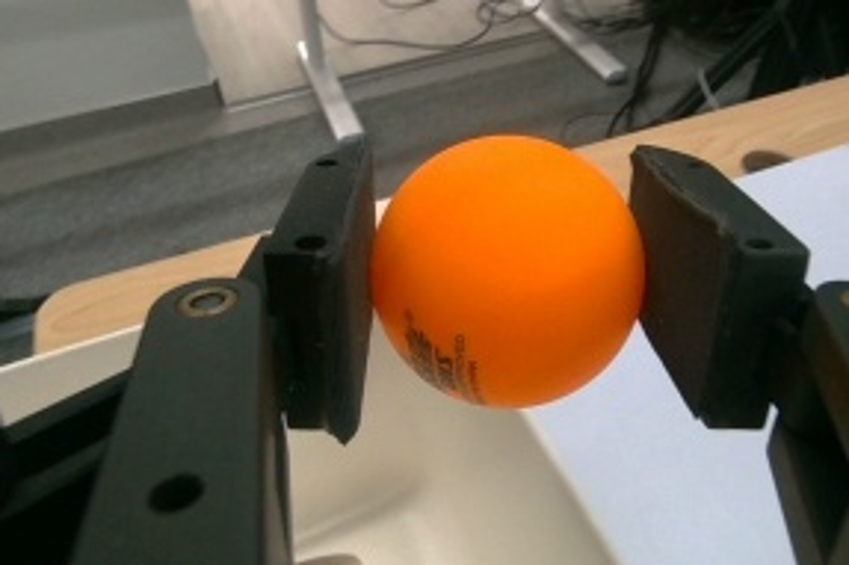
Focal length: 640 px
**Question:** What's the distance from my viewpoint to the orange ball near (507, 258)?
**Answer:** 0.098 meters.

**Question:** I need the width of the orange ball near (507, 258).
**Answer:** 0.045 meters.

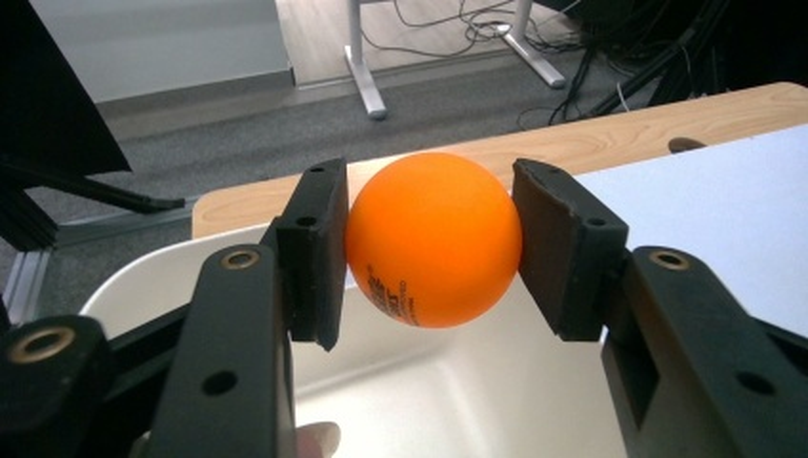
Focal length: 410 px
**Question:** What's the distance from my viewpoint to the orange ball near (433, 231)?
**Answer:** 0.097 meters.

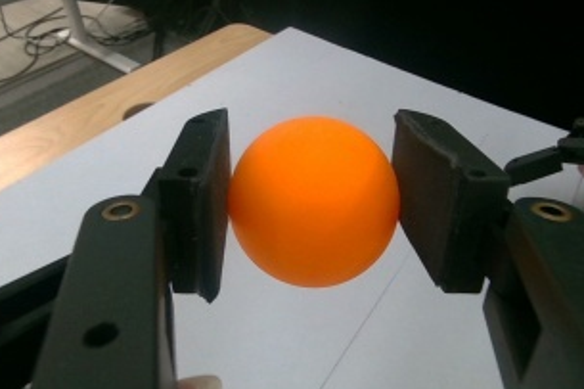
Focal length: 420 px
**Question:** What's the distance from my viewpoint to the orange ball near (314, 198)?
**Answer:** 0.099 meters.

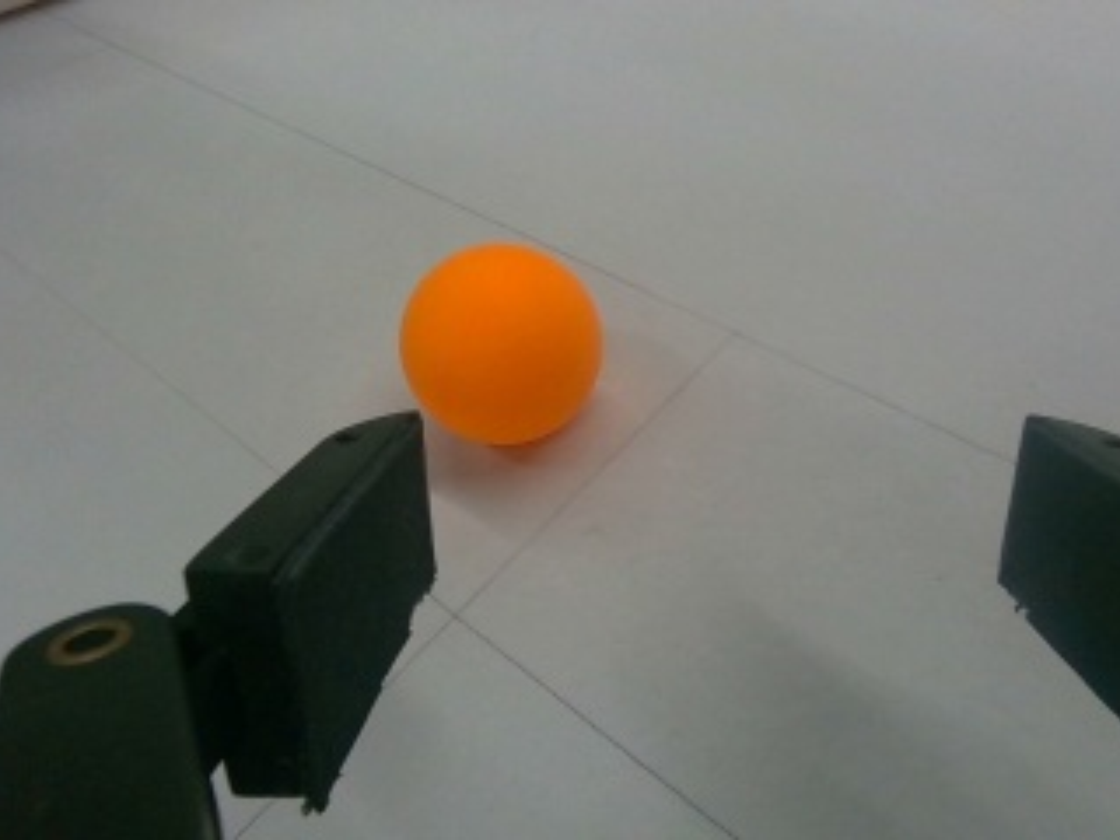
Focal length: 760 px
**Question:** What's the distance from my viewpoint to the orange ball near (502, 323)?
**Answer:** 0.137 meters.

